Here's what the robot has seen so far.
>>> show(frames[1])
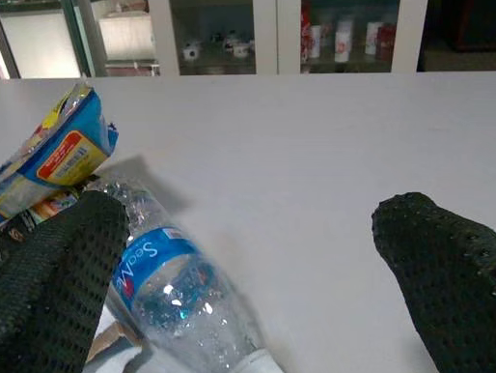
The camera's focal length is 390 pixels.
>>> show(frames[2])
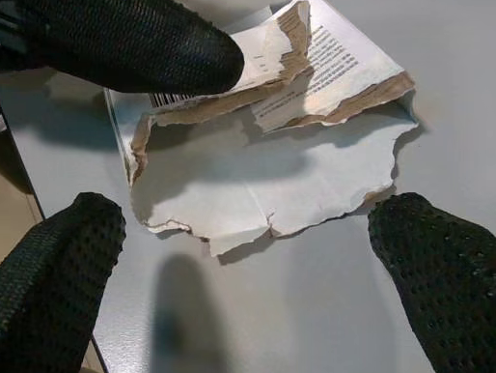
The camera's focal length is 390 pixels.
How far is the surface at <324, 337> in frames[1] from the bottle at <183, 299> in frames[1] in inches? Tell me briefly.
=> Looks like 2.9 in.
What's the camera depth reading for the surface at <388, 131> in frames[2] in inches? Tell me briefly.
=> 5.5 in.
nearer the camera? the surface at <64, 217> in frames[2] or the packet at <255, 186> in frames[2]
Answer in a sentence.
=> The surface at <64, 217> in frames[2] is closer.
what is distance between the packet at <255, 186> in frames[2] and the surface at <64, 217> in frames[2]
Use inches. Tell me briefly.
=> Around 2.8 in.
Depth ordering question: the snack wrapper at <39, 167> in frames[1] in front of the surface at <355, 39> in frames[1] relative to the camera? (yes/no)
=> yes
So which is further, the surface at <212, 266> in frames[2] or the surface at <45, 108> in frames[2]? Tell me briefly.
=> The surface at <45, 108> in frames[2], by depth.
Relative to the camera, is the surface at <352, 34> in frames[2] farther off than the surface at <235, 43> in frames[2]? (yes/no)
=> yes
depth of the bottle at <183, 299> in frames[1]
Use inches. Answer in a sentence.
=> I'd say 7.1 in.
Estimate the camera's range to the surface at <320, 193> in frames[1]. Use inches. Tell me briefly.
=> About 11.8 in from the camera.
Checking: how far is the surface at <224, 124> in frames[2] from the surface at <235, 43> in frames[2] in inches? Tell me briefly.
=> roughly 1.8 in
